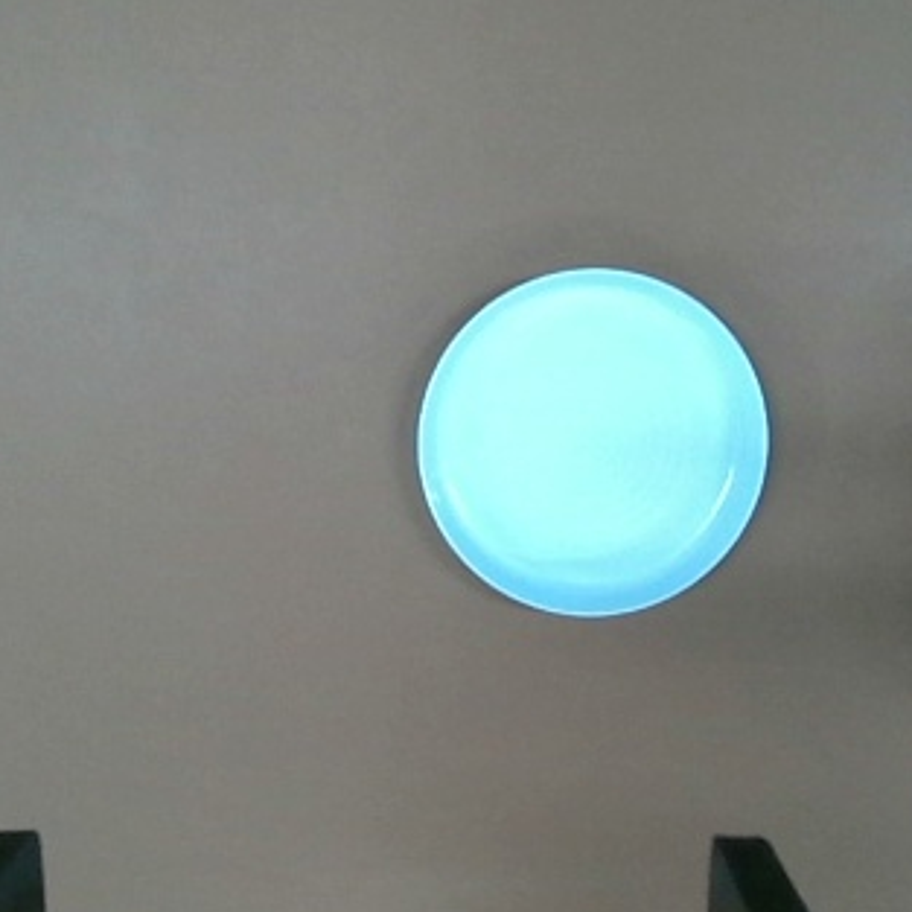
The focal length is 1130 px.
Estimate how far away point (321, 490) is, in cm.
62.6
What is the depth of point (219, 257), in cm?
61.2
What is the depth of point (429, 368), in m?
0.62
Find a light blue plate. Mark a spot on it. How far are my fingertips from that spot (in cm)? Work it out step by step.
Where the fingertips would meet: pixel (375, 900), depth ≈ 16.4 cm
Light blue plate: pixel (595, 409), depth ≈ 61.3 cm
Forward = object depth - fingertip depth = 61.3 - 16.4 = 44.9 cm
Right of the fingertips ≈ 9.1 cm
Down from the fingertips ≈ -9.7 cm
Total distance = √(forward² + right² + down²) = √(44.9² + 9.1² + (-9.7)²) = 46.8 cm
